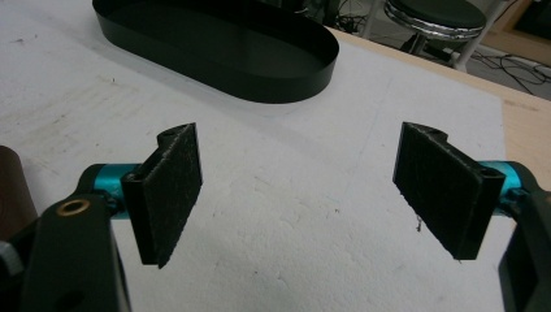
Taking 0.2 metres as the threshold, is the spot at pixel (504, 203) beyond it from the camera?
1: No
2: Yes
1
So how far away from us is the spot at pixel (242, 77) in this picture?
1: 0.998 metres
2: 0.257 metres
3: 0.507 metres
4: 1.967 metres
2
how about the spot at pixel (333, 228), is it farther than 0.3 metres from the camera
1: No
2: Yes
1
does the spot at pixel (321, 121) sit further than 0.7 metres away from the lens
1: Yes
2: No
2
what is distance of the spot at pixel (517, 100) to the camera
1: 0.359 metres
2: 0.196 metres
1
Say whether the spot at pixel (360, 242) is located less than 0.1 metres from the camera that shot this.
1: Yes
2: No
2
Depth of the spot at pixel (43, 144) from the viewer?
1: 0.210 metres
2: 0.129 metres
1
